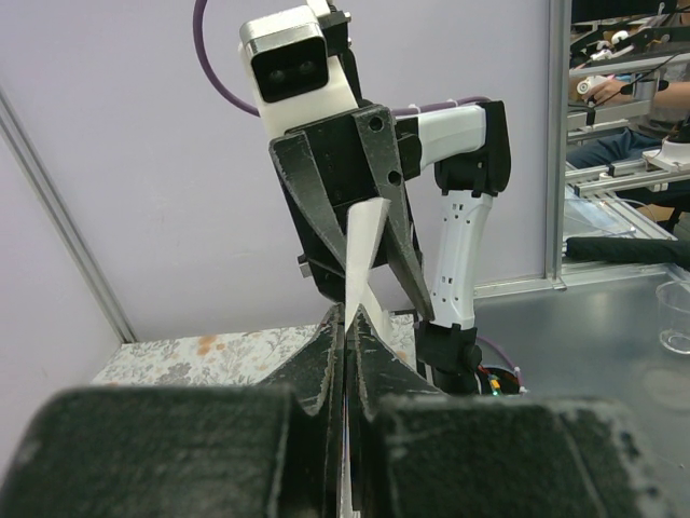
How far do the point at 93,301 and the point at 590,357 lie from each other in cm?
103.8

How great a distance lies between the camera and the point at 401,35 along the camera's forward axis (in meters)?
0.710

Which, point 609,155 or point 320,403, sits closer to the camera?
point 320,403

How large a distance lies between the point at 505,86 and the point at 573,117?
0.924 ft

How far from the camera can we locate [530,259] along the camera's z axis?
90.5 cm

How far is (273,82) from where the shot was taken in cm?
23.2

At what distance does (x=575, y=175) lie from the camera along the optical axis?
132.1 centimetres

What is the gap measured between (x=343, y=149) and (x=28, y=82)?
2.779ft

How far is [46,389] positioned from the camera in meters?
0.825

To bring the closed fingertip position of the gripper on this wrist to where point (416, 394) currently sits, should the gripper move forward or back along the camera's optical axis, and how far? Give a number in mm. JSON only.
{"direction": "back", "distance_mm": 75}

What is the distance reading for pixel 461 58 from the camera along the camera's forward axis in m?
0.724

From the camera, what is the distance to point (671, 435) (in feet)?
1.824

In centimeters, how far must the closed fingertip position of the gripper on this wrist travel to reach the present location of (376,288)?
81.2

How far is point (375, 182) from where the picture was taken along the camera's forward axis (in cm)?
23.9

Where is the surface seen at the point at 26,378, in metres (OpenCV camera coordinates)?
(-0.613, 0.222, 0.787)

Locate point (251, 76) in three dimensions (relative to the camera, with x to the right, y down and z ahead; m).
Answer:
(-0.054, -0.100, 0.227)

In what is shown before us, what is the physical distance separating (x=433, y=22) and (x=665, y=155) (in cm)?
100.3

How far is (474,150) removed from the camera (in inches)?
21.85

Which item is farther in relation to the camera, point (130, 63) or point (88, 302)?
point (88, 302)

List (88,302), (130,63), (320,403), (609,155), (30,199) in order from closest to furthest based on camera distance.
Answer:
(320,403)
(130,63)
(30,199)
(88,302)
(609,155)

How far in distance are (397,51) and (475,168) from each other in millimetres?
298

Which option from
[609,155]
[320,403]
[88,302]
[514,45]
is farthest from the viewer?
[609,155]

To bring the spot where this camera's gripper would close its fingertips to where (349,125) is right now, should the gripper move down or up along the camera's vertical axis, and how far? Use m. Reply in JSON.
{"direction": "up", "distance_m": 0.098}

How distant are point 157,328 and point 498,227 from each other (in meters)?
0.843

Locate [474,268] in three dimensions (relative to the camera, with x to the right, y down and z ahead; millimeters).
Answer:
(175, 11, 600)

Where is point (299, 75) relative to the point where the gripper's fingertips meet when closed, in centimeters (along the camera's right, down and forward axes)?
(-2.7, -12.2, 8.4)

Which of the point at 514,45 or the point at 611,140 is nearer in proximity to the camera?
the point at 514,45
